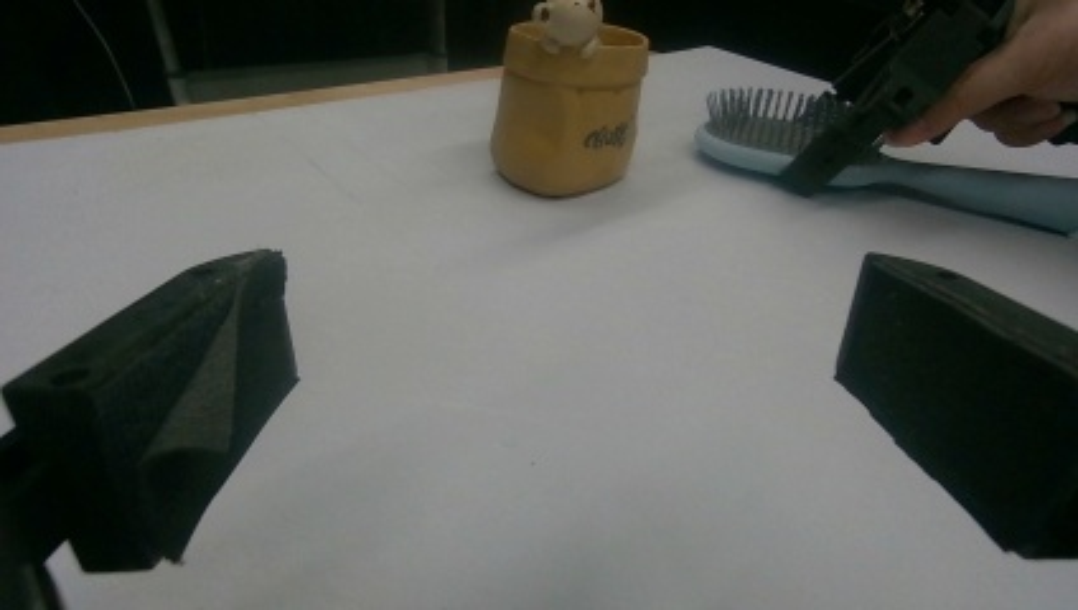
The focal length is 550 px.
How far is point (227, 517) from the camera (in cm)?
14.0
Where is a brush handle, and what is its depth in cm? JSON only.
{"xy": [992, 196], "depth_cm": 31.6}
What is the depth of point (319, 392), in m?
0.178
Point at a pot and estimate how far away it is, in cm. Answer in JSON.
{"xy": [568, 108], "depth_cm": 27.6}
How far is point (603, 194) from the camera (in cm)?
31.6
